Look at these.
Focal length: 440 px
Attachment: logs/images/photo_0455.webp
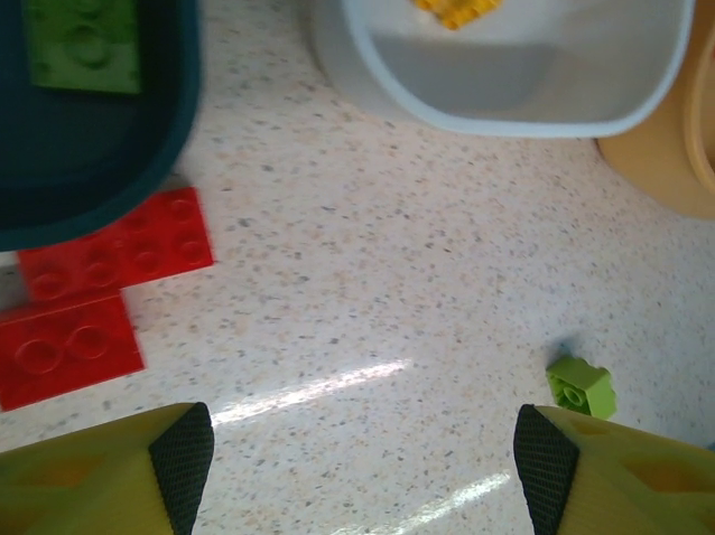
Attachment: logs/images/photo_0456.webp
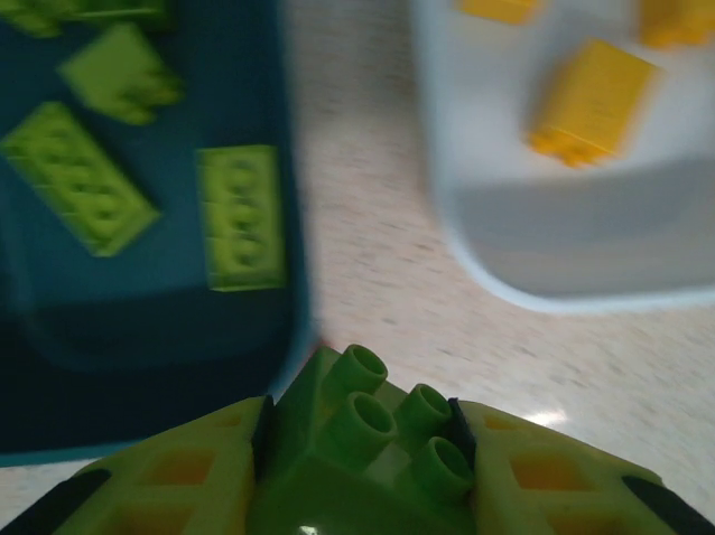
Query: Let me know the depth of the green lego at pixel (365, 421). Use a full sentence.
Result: Looking through the camera, the green lego at pixel (365, 421) is about 2.6 inches away.
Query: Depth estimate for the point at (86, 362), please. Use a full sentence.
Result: Looking through the camera, the point at (86, 362) is about 8.3 inches away.
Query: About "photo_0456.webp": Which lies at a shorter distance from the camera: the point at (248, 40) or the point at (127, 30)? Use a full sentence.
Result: When the point at (248, 40) and the point at (127, 30) are compared by distance to the camera, the closer is the point at (127, 30).
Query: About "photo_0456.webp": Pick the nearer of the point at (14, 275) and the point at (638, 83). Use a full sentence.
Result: Of the two, the point at (14, 275) and the point at (638, 83), the one nearest the camera is the point at (638, 83).
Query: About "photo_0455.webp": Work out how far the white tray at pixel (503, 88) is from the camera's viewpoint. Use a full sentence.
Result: The white tray at pixel (503, 88) lies at roughly 9.1 inches from the camera.
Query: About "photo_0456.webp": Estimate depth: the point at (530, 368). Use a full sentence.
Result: Measured from the camera, the point at (530, 368) is 8.8 inches away.
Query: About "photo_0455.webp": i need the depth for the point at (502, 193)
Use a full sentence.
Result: The scene depth at the point at (502, 193) is 9.7 inches.
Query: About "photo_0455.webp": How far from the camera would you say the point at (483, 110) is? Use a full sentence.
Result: The distance between the lens and the point at (483, 110) is 9.0 inches.
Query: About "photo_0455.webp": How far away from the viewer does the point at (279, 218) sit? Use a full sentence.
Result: The distance between the lens and the point at (279, 218) is 7.8 inches.
